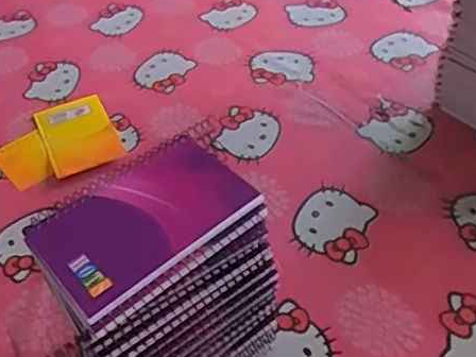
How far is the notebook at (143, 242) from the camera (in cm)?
38.8
